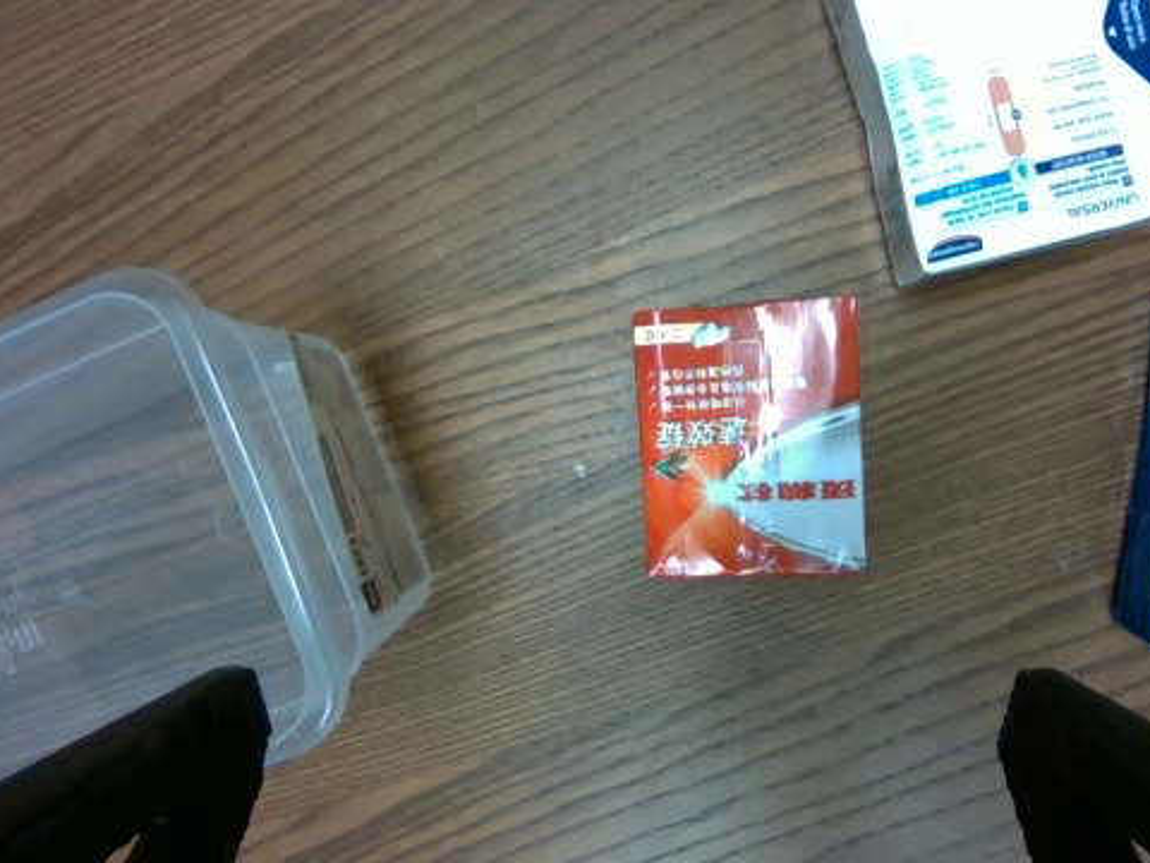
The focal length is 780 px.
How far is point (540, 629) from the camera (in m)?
0.29
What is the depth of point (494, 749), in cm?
29.7
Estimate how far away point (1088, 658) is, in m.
0.27
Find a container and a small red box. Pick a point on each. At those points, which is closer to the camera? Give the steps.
Container: at (142, 523), depth ~ 31.0 cm
Small red box: at (743, 367), depth ~ 24.4 cm
Compare the depths: 24.4 < 31.0
Closer to the camera: small red box
